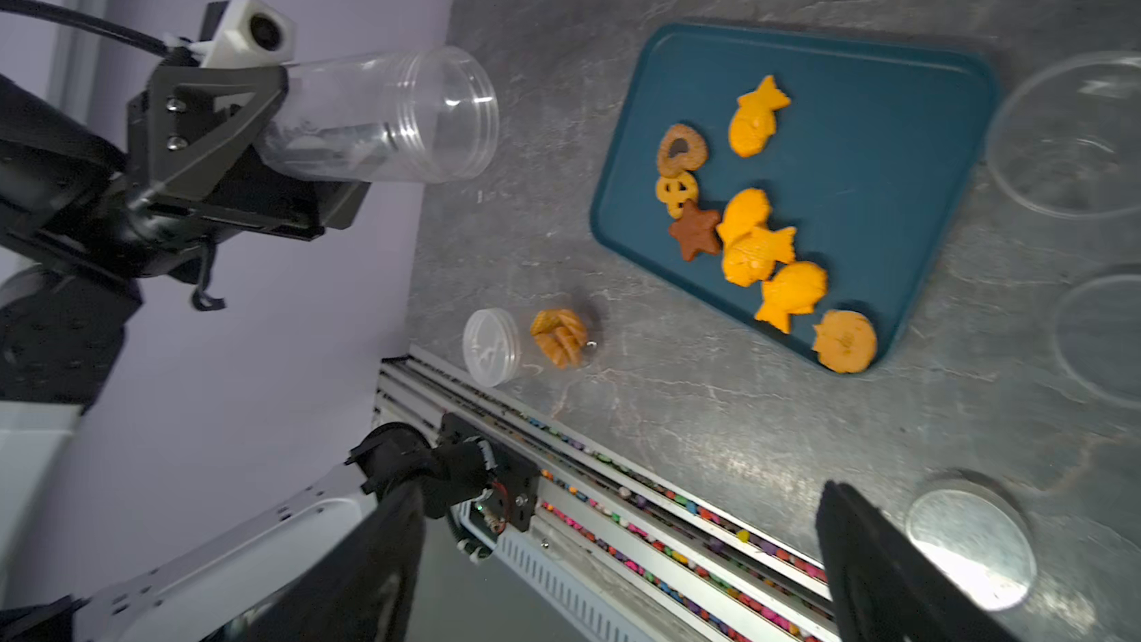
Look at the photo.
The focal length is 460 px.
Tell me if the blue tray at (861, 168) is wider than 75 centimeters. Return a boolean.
false
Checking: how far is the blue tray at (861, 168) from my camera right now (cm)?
around 34.4 centimeters
